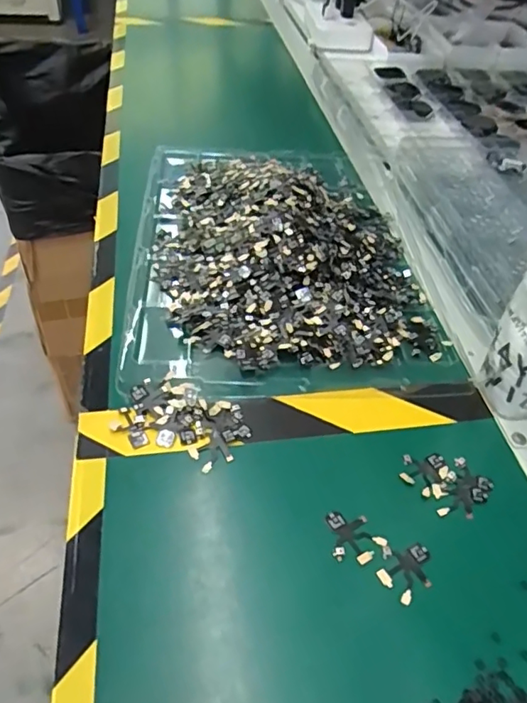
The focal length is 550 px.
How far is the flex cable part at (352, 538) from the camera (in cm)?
33.6
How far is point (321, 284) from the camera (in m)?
0.51
